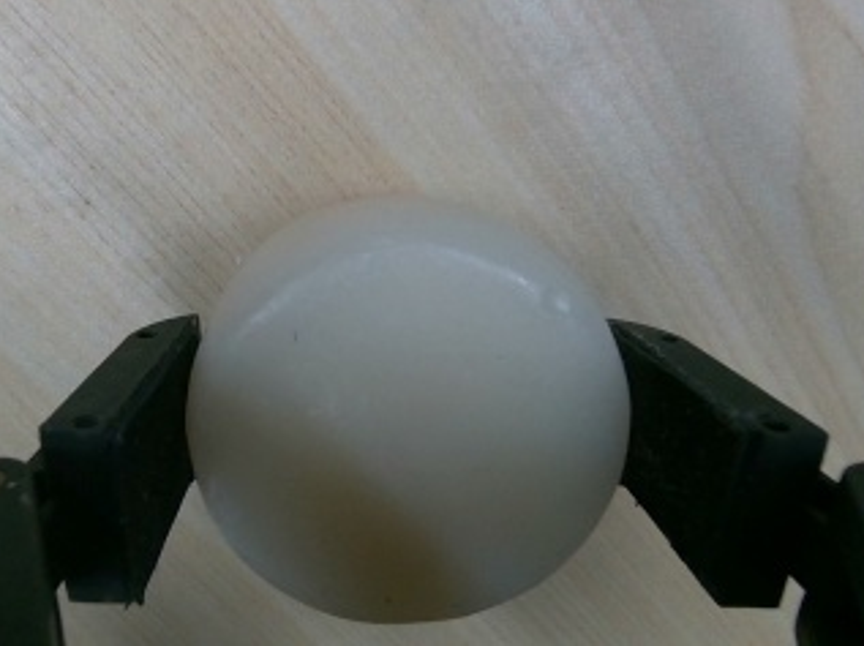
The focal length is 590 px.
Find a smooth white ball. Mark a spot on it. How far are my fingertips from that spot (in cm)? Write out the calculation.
Where the fingertips would meet: pixel (394, 353), depth ≈ 11.2 cm
Smooth white ball: pixel (410, 396), depth ≈ 7.8 cm
Ahead = object depth − fingertip depth = 7.8 − 11.2 = -3.4 cm
Right of the fingertips ≈ -0.1 cm
Down from the fingertips ≈ 0.4 cm
Straight-line distance = √(ahead² + right² + down²) = √((-3.4)² + (-0.1)² + 0.4²) = 3.4 cm
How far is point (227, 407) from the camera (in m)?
0.081
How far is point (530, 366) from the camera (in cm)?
7.7
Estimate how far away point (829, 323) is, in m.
0.116
